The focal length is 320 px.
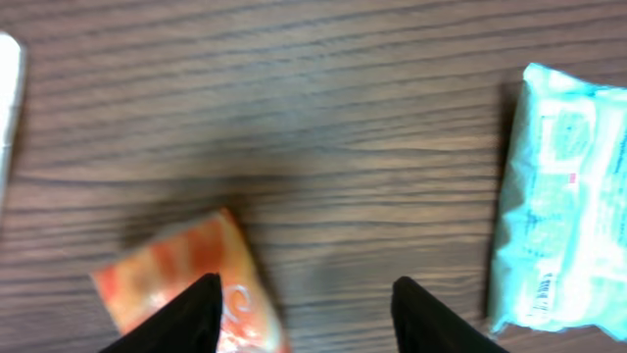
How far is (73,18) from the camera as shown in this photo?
0.129m

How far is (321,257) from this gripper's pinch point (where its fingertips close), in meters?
0.056

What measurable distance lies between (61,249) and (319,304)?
115 millimetres

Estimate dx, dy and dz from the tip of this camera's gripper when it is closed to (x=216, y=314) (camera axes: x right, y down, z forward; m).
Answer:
(-0.027, 0.004, -0.005)

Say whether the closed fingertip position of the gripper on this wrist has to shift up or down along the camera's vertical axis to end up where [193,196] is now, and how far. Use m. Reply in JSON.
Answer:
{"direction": "up", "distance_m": 0.025}

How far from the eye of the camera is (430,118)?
6.14 inches

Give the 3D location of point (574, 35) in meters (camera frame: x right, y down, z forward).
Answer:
(0.140, -0.074, 0.167)

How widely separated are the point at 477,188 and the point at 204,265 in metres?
0.135

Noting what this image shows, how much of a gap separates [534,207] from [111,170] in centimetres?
18.9

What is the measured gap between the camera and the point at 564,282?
0.147 meters

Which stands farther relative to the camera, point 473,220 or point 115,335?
point 473,220

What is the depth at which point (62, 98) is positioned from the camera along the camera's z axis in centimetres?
13.0

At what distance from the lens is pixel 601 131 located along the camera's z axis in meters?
0.143

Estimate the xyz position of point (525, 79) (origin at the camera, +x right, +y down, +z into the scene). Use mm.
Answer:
(97, -43, 142)

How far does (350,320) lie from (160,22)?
0.161m

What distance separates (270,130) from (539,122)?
12.0 centimetres

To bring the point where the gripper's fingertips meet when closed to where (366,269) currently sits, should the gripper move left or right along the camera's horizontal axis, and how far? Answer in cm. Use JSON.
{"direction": "right", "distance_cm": 2.8}

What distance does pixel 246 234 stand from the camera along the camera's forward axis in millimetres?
144

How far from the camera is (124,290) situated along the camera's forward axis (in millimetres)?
113

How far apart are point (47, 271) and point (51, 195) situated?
0.105 ft

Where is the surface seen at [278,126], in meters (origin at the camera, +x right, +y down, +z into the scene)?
(-0.014, -0.022, 0.145)

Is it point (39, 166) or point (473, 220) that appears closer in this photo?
point (39, 166)

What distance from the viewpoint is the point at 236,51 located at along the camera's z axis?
0.140 meters

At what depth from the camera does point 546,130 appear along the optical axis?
14.1cm
